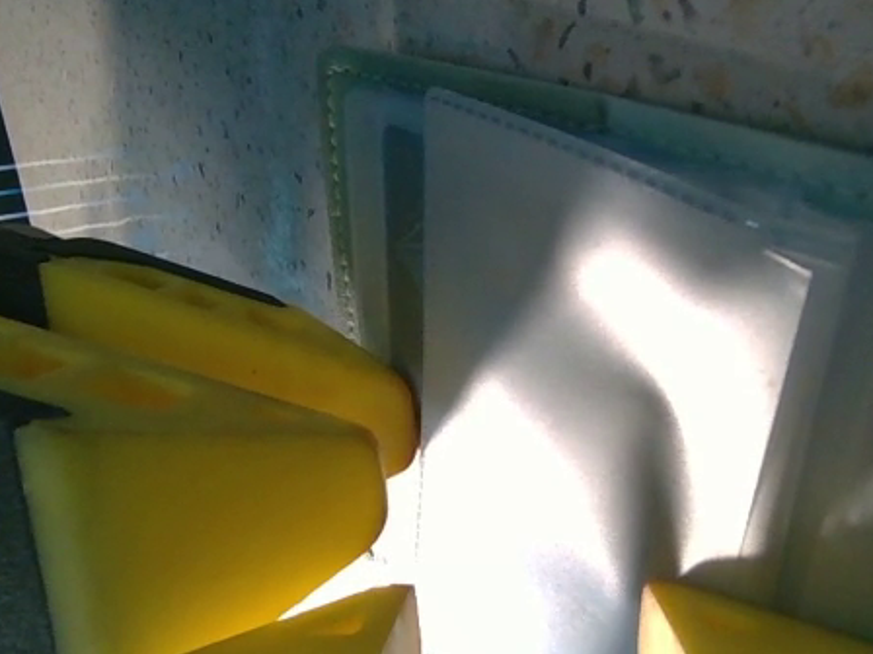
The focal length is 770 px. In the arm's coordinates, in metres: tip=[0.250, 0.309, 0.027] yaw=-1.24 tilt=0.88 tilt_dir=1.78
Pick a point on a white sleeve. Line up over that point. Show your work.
White sleeve: pixel (595, 450)
Spot straight below the gripper: (597, 582)
Offset right in the image ≈ -0.001 m
Offset up in the image ≈ 0.019 m
Image right, in the arm's axes = (cos(yaw), sin(yaw)) = (cos(-1.24), sin(-1.24)) = (0.325, -0.946)
Image up, in the arm's axes = (-sin(yaw), cos(yaw)) = (0.946, 0.325)
Move = offset right × image right + offset up × image up = -0.001 × (0.325, -0.946) + 0.019 × (0.946, 0.325) = (0.018, 0.007) m
Target = tip + move = (0.250, 0.309) + (0.018, 0.007) = (0.268, 0.316) m
Length of the move = √(0.018² + 0.007²) = 0.019 m
Already lined up (within 0.02 m)? 0.019 < 0.02, so yes
